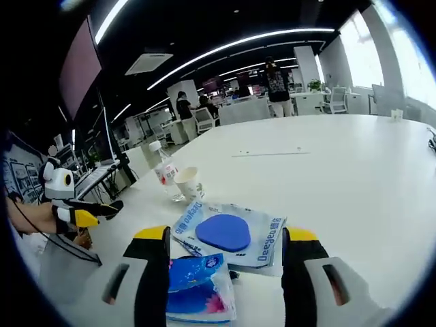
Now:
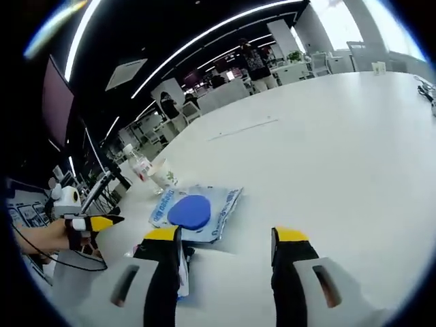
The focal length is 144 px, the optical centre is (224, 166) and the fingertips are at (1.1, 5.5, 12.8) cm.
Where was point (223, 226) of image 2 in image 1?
[272, 253]
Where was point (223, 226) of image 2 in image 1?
[273, 253]
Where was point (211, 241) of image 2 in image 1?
[257, 266]
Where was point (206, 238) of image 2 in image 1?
[250, 263]
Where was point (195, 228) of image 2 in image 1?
[234, 250]
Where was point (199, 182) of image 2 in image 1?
[232, 201]
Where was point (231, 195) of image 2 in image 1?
[276, 223]
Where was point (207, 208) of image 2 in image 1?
[246, 231]
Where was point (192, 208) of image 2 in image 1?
[229, 229]
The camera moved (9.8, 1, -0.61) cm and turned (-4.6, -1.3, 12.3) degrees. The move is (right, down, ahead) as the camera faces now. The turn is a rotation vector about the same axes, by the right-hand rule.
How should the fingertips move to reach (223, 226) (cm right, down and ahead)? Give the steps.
In image 1: (272, 253)
Lens distortion: too large to triangulate
Estimated depth ≈ 17.9 cm
Right of the camera ≈ -0.2 cm
Down from the camera ≈ 8.1 cm
Offset = (right, down, depth) - fingertips = (-0.2, 8.1, 17.9) - (1.1, 5.5, 12.8) = (-1.3, 2.6, 5.1) cm
Would closing now pinch that exact spot? no
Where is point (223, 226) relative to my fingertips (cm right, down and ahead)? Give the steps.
In image 1: (273, 253)
Lens distortion: too large to triangulate
Estimated depth ≈ 18.1 cm
Right of the camera ≈ -0.1 cm
Down from the camera ≈ 8.1 cm
Offset = (right, down, depth) - fingertips = (-0.1, 8.1, 18.1) - (1.1, 5.5, 12.8) = (-1.2, 2.6, 5.3) cm
Would closing now pinch that exact spot? no
